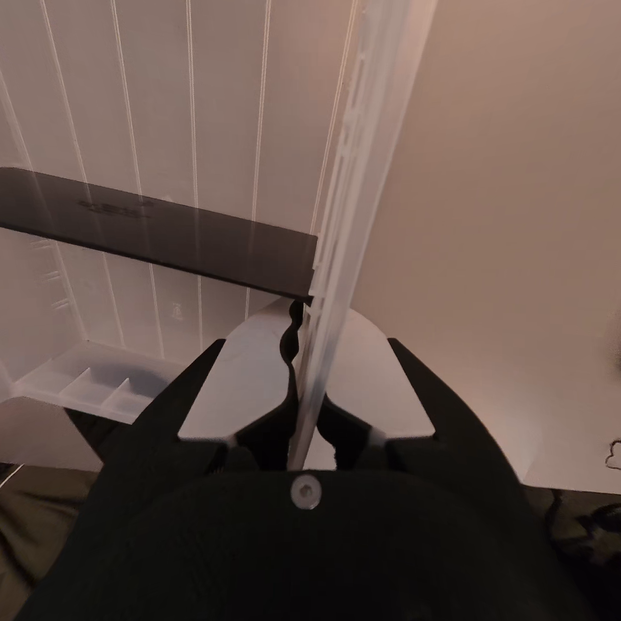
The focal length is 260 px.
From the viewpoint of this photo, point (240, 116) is 5 inches away.
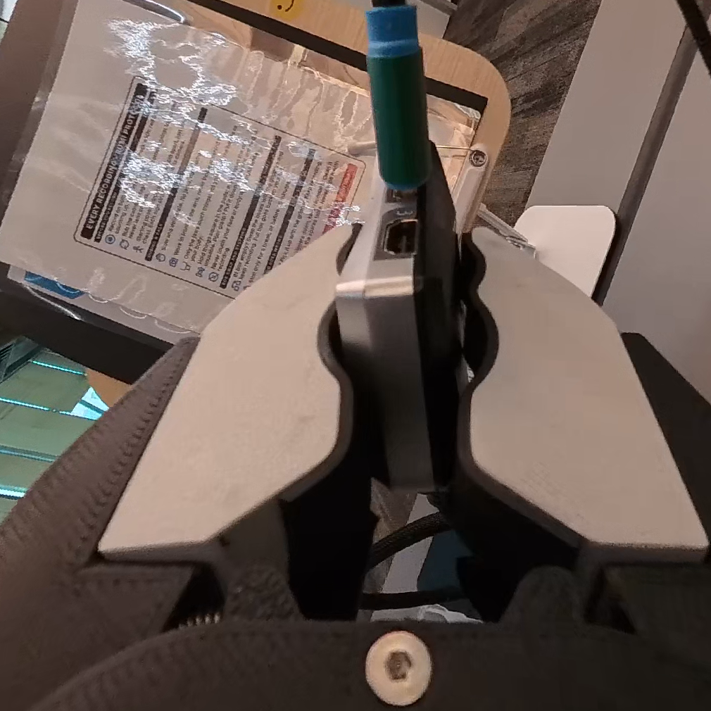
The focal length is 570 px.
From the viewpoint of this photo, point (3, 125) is 19 inches away.
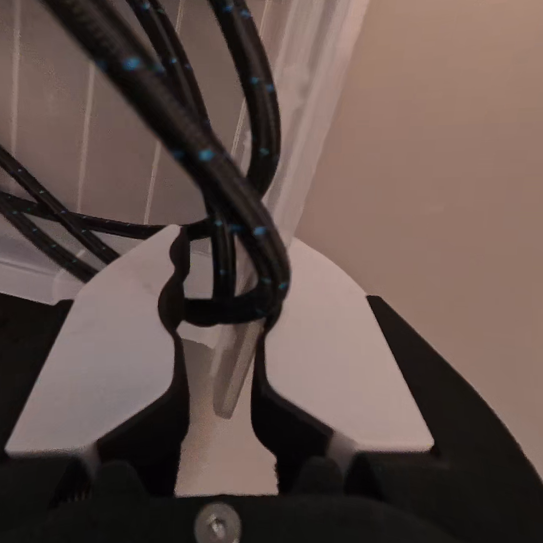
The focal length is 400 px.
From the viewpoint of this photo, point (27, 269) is 6 inches away.
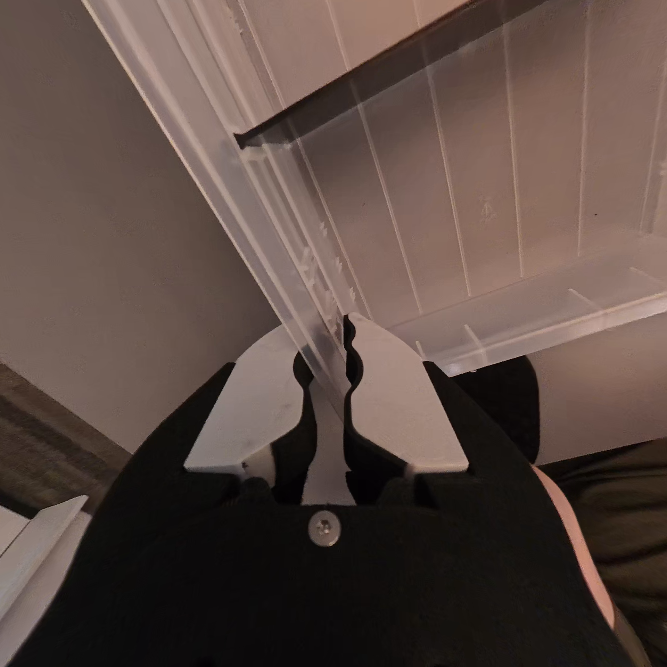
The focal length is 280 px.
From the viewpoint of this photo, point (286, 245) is 4 inches away.
